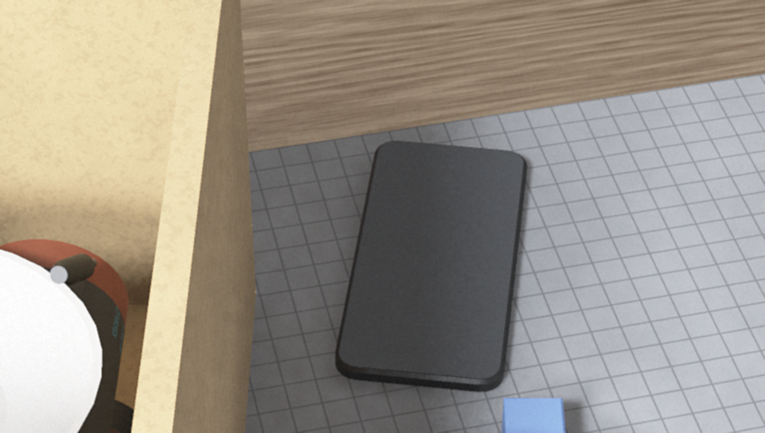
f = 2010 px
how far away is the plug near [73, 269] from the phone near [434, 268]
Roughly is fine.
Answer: 24 cm
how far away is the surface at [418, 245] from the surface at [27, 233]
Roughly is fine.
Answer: 18 cm
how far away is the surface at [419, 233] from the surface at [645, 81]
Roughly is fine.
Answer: 117 cm
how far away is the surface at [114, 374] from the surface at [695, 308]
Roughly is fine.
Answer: 29 cm
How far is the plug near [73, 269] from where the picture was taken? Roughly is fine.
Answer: 73 cm
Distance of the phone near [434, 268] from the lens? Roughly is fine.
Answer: 92 cm
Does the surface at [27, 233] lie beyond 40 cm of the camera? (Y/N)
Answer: Y
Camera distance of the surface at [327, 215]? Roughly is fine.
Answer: 96 cm
